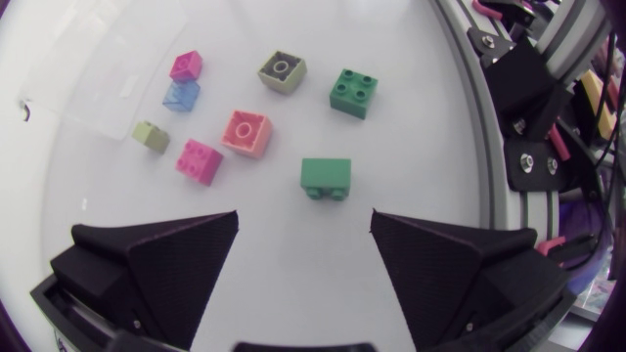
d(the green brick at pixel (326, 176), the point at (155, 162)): 19.0 centimeters
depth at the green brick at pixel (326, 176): 13.9 centimeters
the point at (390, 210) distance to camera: 15.4 centimeters
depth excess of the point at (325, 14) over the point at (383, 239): 13.7 centimeters
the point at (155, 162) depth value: 20.5 centimeters
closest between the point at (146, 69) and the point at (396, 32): the point at (396, 32)
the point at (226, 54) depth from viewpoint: 23.3 centimeters
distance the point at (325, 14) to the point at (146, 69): 28.0 centimeters
